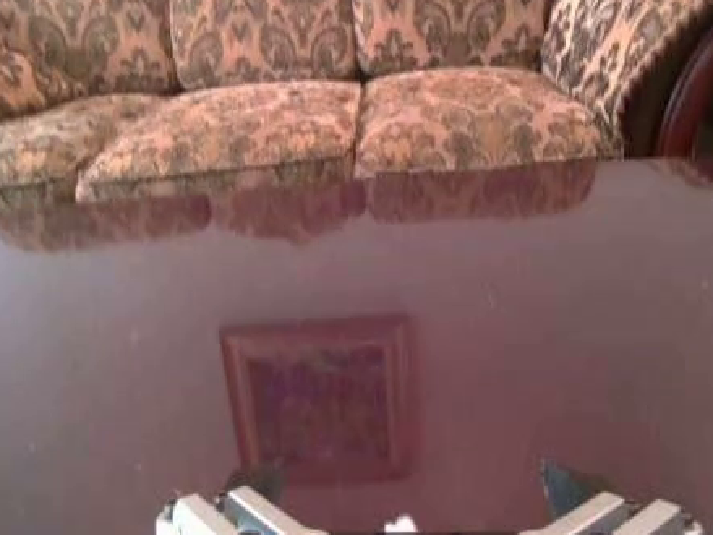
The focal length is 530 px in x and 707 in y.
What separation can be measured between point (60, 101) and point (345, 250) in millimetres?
1280

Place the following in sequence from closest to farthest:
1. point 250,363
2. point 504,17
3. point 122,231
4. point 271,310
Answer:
1. point 250,363
2. point 271,310
3. point 122,231
4. point 504,17

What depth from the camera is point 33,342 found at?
17.98 inches

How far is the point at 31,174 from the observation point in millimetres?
1090

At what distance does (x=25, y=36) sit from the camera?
1.567m

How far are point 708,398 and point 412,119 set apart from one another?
81.9 cm

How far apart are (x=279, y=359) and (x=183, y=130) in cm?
83.0

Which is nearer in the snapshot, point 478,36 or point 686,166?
point 686,166

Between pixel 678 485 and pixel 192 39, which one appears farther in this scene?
pixel 192 39

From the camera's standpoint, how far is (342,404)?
355mm

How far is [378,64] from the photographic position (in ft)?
5.011

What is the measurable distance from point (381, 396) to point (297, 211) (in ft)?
1.009

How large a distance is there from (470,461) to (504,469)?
0.78 inches

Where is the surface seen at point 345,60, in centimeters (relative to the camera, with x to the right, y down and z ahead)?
(-2.7, -44.5, 154.5)

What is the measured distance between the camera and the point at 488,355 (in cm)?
38.4

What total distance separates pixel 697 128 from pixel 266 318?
95.4cm

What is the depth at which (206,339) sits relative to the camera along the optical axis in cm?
42.9

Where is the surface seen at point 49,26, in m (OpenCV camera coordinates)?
(-0.874, -0.513, 1.564)

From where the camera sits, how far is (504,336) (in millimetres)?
402

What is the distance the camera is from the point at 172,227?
24.21 inches

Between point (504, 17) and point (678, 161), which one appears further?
point (504, 17)

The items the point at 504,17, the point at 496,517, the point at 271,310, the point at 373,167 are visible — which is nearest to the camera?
the point at 496,517

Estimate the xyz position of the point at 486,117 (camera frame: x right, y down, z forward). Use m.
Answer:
(0.267, -0.228, 1.071)
